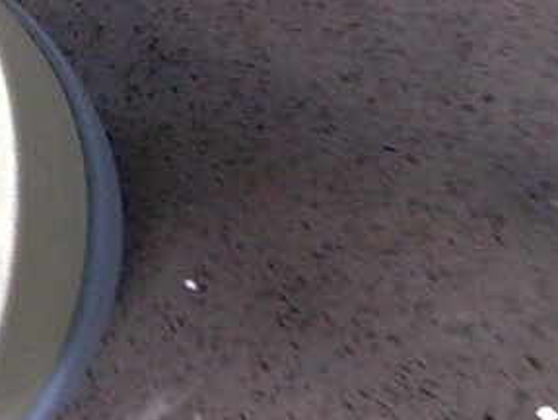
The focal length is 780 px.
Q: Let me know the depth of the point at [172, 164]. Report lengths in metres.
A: Estimated at 0.218 m.
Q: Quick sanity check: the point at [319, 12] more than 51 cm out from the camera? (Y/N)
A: N
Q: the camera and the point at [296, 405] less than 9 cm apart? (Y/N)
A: N
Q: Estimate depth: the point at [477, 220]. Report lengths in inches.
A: I'd say 7.9 in.
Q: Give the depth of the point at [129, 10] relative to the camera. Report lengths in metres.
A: 0.226 m from the camera.
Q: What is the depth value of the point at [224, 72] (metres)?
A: Around 0.218 m.
